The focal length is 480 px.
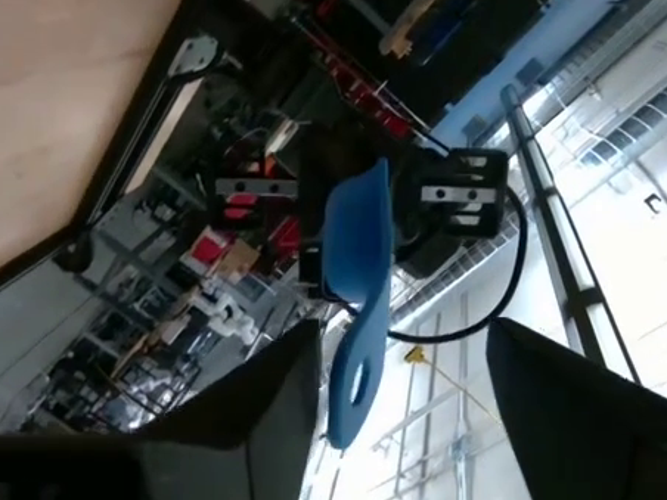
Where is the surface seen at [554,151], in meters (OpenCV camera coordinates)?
(2.047, -0.917, 4.307)

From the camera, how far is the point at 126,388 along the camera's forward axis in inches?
169.11

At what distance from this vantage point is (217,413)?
63 mm

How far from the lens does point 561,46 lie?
175.84 inches

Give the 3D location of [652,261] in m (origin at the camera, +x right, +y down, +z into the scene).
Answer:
(2.109, 0.077, 3.018)

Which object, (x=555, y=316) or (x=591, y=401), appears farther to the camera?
(x=555, y=316)

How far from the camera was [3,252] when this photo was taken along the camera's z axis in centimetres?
53.5

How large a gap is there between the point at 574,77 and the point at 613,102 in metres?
0.492

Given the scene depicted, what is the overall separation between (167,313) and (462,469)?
237.0 cm

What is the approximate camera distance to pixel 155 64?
0.514 metres

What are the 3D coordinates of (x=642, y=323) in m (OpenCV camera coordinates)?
(1.883, 0.449, 2.784)

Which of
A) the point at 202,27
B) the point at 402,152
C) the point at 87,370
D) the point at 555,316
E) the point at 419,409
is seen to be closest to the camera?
the point at 402,152

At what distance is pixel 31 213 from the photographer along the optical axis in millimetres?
528

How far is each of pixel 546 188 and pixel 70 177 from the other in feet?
10.458

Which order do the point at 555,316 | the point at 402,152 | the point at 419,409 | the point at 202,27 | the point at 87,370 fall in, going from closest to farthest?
1. the point at 402,152
2. the point at 202,27
3. the point at 555,316
4. the point at 419,409
5. the point at 87,370

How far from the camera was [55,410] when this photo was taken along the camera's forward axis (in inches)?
163.75

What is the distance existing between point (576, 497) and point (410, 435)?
397.1cm

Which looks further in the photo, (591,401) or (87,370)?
(87,370)

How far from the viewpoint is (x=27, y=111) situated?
0.389m

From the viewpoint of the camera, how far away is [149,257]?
12.314 feet

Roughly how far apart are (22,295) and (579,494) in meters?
3.894

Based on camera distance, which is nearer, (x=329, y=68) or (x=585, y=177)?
(x=329, y=68)

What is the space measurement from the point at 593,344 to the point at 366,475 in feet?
8.116
